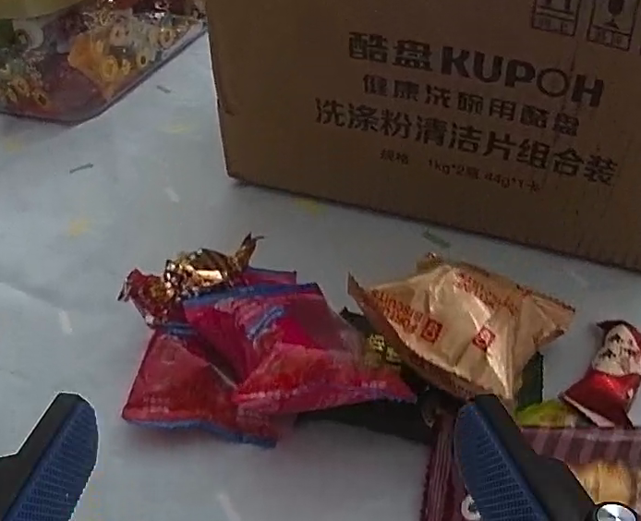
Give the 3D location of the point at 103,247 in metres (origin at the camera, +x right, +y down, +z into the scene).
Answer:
(-0.107, -0.006, 0.268)

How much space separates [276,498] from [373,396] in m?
0.048

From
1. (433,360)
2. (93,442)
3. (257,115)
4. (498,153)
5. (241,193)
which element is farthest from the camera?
(241,193)

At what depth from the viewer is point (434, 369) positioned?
17.2 cm

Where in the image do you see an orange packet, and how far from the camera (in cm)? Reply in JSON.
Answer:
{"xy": [463, 326], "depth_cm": 17.0}

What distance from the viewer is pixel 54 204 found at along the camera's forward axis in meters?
0.294

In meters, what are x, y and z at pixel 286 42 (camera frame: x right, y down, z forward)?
(-0.013, -0.092, 0.228)

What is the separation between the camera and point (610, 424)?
0.588 ft

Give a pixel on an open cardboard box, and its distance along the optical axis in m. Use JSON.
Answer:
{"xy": [479, 88], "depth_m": 0.213}

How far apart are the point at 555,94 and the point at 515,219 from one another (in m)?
0.067

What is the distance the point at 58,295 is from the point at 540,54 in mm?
232

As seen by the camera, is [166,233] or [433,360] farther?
[166,233]

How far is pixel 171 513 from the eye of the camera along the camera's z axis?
0.577 ft

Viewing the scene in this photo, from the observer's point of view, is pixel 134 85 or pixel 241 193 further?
pixel 134 85

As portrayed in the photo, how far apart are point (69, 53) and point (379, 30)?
0.225m

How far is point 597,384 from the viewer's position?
187mm

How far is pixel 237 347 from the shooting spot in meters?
0.192

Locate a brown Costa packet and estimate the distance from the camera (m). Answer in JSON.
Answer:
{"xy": [630, 479], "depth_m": 0.152}

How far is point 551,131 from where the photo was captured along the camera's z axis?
0.701 ft

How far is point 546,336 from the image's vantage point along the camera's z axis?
0.655 feet
